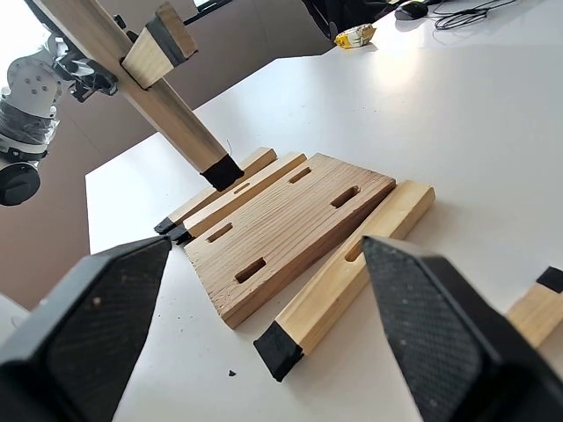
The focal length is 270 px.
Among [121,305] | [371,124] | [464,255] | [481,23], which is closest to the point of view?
[121,305]

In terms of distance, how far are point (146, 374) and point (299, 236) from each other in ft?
0.665

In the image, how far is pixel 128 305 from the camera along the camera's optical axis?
7.5cm

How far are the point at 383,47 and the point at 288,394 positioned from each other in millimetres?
757

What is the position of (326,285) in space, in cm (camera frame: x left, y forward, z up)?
(-4.5, 23.2, -5.1)

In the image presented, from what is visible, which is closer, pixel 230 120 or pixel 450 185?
pixel 450 185

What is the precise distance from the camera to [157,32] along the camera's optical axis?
158 millimetres

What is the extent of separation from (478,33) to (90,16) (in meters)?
0.650

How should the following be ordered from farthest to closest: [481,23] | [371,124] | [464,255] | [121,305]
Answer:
[481,23]
[371,124]
[464,255]
[121,305]

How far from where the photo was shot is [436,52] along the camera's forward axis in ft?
1.704

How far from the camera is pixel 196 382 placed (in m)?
0.236

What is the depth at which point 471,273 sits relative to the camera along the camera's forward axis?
0.214 meters

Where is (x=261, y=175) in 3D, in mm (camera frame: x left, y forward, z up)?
(19, 394, 76)

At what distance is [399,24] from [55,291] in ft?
3.123

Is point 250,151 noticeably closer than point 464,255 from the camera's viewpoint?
No

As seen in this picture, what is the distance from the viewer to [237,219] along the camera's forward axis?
0.341 metres

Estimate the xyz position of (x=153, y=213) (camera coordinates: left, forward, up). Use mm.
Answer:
(218, 482, 24)

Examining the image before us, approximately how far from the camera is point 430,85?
441mm

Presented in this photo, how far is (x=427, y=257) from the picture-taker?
0.232 feet

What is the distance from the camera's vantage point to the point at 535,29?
1.446 ft

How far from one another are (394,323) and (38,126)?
428 millimetres

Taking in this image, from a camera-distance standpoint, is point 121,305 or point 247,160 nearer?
point 121,305

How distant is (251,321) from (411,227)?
0.178 m
